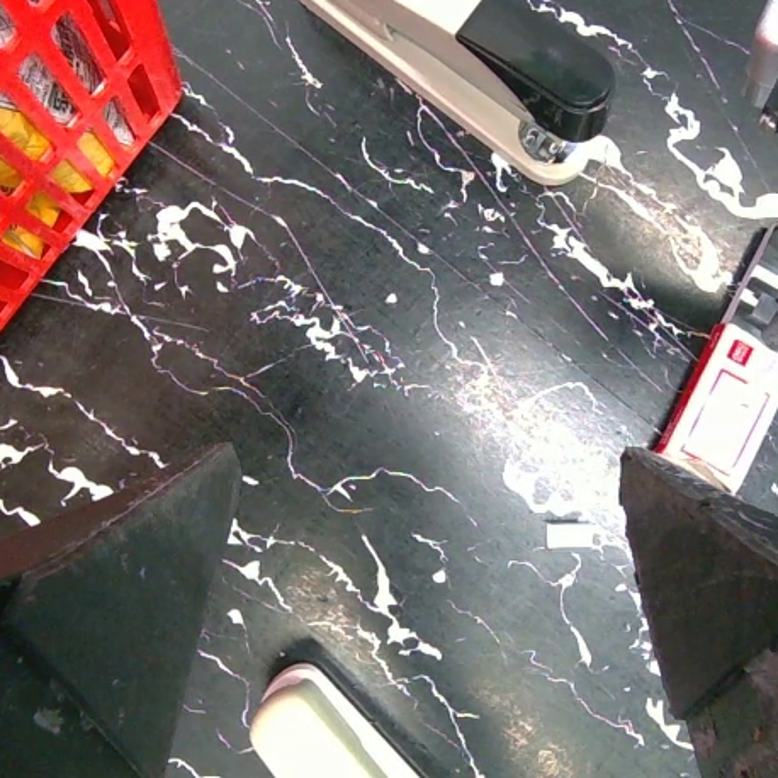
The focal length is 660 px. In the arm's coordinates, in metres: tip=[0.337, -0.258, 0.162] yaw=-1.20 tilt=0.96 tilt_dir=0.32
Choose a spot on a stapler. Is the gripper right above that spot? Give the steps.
Stapler: pixel (503, 68)
Going straight down, the gripper lands at: (399, 449)
Error right in the image ~ 0.035 m
Error up in the image ~ 0.147 m
Image right, in the arm's axes = (cos(yaw), sin(yaw)) = (cos(-1.20), sin(-1.20)) = (0.362, -0.932)
Image up, in the arm's axes = (-sin(yaw), cos(yaw)) = (0.932, 0.362)
Move = error right * image right + error up * image up = 0.035 * (0.362, -0.932) + 0.147 * (0.932, 0.362) = (0.150, 0.021) m
New position = tip + move = (0.337, -0.258) + (0.150, 0.021) = (0.487, -0.237) m
Distance to move = sqrt(0.150**2 + 0.021**2) = 0.151 m
Lined up (within 0.02 m)? 0.151 >= 0.02, so no
